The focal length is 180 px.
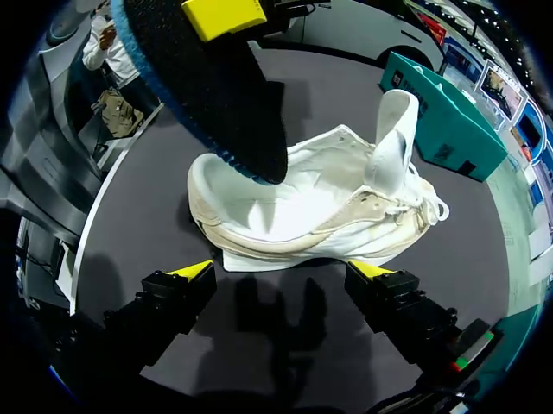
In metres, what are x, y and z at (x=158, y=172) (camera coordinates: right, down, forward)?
(-0.201, -0.044, 0.253)

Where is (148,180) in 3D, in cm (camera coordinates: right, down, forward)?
(-21.8, -2.9, 24.5)

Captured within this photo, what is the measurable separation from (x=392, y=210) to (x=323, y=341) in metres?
0.15

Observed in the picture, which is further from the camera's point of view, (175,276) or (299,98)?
(299,98)

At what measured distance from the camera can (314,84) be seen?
0.41 m

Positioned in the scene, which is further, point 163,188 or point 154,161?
point 154,161

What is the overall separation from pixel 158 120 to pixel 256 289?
0.42 metres

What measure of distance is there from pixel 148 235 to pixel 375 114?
496 mm

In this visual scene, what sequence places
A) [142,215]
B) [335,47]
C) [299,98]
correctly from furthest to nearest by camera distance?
[335,47] > [299,98] > [142,215]

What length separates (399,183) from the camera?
110 mm

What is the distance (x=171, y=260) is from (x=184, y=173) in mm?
131

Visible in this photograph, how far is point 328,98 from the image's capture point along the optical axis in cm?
37.2

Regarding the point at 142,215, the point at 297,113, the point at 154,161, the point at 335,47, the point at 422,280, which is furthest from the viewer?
the point at 335,47

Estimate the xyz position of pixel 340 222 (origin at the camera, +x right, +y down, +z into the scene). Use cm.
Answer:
(3.9, 1.6, 11.6)

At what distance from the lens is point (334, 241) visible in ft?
0.41

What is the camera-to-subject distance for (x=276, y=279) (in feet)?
0.60

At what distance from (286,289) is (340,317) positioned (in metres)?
0.07

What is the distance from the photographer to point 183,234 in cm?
20.3

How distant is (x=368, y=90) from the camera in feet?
1.40

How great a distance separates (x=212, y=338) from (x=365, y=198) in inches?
7.83

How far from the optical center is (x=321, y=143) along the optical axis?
144 millimetres

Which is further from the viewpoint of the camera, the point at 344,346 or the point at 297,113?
the point at 297,113

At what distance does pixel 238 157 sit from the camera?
6.3 centimetres
